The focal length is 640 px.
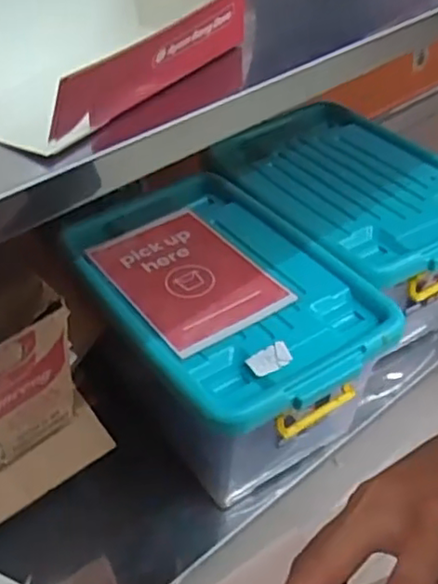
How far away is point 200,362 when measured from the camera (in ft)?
2.889

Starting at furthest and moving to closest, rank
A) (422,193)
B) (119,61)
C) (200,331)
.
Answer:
(422,193) > (200,331) > (119,61)

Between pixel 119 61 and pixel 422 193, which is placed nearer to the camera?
pixel 119 61

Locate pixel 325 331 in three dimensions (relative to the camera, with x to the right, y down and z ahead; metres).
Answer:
(0.146, 0.056, 0.926)

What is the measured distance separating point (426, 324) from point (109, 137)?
0.955 m

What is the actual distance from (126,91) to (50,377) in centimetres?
47.3

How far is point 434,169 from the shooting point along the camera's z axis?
1.193 metres

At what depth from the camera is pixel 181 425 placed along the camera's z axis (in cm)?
110.1

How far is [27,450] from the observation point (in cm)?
86.3

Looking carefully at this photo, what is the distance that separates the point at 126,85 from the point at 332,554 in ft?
1.037

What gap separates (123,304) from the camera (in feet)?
3.126

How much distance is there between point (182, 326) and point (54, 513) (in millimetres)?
358

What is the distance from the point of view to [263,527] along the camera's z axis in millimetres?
1030

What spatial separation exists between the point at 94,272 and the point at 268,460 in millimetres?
418

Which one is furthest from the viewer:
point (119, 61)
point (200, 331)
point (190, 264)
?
point (190, 264)

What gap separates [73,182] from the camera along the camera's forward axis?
40.9 cm

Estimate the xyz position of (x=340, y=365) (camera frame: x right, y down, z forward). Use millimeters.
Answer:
(159, 99, 880)

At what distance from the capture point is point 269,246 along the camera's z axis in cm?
106.0

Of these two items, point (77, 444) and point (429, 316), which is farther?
point (429, 316)

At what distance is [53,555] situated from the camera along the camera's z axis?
95.6 cm

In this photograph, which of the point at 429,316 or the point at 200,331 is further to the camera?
the point at 429,316

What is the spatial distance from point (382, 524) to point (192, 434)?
834 mm

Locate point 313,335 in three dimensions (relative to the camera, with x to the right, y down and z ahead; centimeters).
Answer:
(12.9, 6.1, 92.0)
